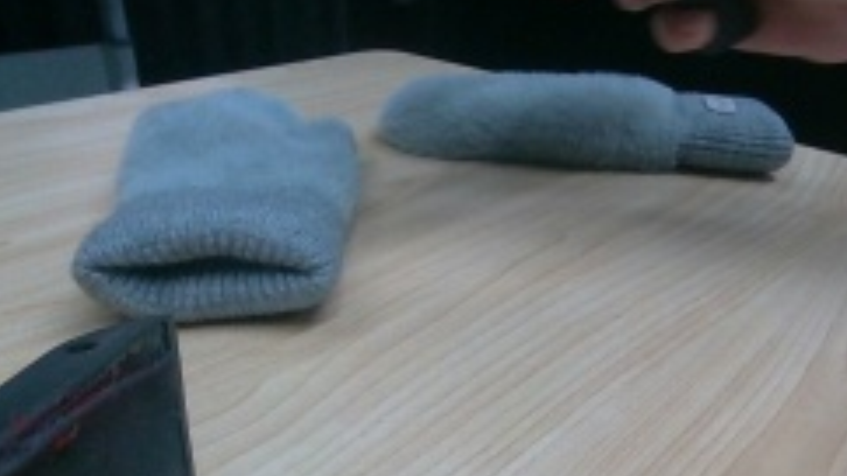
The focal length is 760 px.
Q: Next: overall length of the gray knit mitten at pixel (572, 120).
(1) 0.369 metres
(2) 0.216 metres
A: (2) 0.216 metres
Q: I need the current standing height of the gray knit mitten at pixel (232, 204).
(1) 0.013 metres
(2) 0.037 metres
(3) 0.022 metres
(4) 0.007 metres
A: (2) 0.037 metres
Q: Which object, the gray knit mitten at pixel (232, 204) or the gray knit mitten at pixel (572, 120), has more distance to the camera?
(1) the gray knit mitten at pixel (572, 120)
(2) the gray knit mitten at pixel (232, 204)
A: (1) the gray knit mitten at pixel (572, 120)
